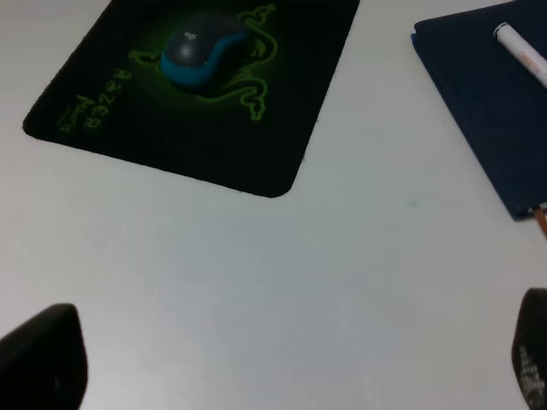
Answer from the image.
Shift needed to aim at the mouse, excluding any forward motion, in mm? Roughly is fine. Spell it out. Seventy-three millimetres left, then twenty-four millimetres up.
am i left of the white pen Yes.
How much reach is still needed along the approach axis to get level with the navy notebook, in mm? Roughly is fine. Spell it out. Three hundred thirty millimetres.
